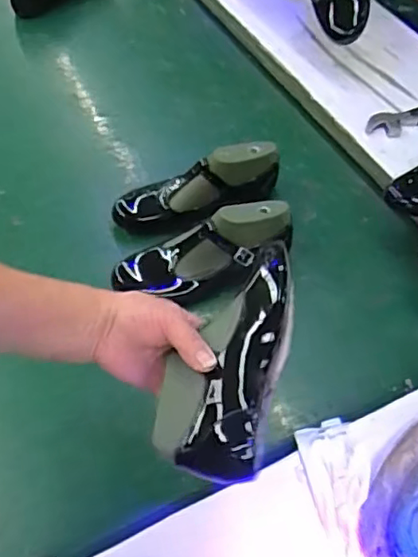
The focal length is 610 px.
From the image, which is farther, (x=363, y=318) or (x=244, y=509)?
(x=363, y=318)

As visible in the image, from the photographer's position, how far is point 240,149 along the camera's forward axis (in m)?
0.84

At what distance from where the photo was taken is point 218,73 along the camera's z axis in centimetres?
108.4

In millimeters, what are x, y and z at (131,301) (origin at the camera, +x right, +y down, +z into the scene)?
(-69, 20, 539)

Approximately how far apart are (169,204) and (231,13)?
51.7 centimetres

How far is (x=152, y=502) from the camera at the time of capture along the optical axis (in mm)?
658

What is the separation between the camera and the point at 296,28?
1103 millimetres

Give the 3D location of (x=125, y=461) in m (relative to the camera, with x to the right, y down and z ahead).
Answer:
(-0.094, 0.205, 0.687)

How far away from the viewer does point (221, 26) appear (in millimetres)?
1173

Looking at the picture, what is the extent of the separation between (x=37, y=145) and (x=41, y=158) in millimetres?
37

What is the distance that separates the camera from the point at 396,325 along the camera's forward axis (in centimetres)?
80.4

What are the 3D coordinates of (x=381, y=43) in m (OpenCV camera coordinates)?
(0.300, -0.411, 1.081)

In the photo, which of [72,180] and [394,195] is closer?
[394,195]

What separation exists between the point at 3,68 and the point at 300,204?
606mm

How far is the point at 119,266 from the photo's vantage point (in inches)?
31.68

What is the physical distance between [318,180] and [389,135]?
0.12 metres

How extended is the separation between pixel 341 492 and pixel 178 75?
76.7 centimetres

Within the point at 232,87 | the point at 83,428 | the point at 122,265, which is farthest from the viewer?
the point at 232,87

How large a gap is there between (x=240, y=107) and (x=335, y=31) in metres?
0.18

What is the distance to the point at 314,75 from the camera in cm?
107.4

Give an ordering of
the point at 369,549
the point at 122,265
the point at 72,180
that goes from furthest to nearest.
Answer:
1. the point at 72,180
2. the point at 122,265
3. the point at 369,549

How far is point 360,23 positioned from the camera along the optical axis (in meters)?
0.94

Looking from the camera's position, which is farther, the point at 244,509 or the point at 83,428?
the point at 83,428
